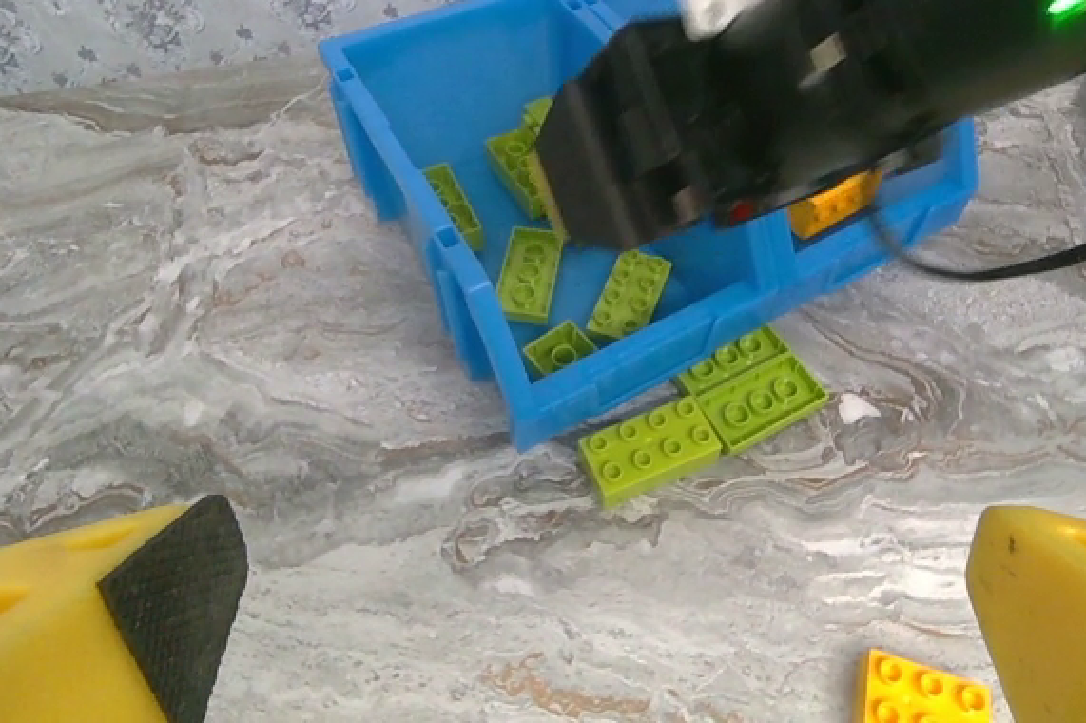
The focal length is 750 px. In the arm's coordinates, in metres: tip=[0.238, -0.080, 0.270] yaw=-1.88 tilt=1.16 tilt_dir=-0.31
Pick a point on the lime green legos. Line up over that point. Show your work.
Lime green legos: at (531, 273)
Where the gripper would land: below the image
Offset right in the image ≈ -0.036 m
Offset up in the image ≈ 0.253 m
Image right, in the arm's axes = (cos(yaw), sin(yaw)) = (cos(-1.88), sin(-1.88)) = (-0.304, -0.953)
Image up, in the arm's axes = (-sin(yaw), cos(yaw)) = (0.953, -0.304)
Move = offset right × image right + offset up × image up = -0.036 × (-0.304, -0.953) + 0.253 × (0.953, -0.304) = (0.252, -0.043) m
New position = tip + move = (0.238, -0.080) + (0.252, -0.043) = (0.490, -0.123) m
Distance to move = √(0.252² + (-0.043)²) = 0.256 m
Lined up already (within 0.02 m)? 0.256 ≥ 0.02, so no
